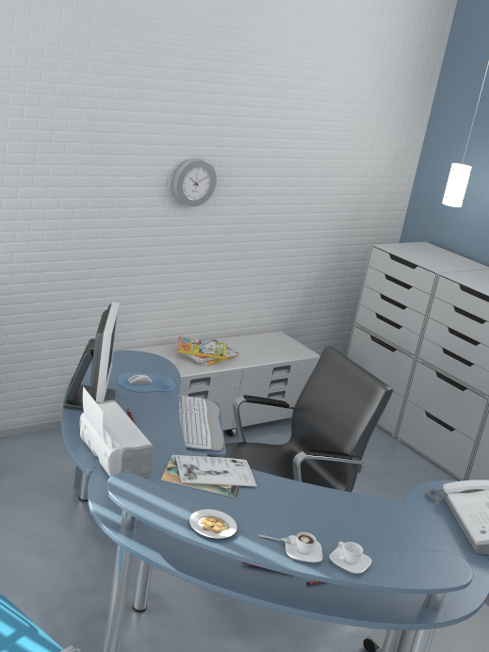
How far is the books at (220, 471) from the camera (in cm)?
334.5
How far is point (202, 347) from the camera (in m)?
5.087
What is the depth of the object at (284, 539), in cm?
272.6
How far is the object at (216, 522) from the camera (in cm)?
275.4
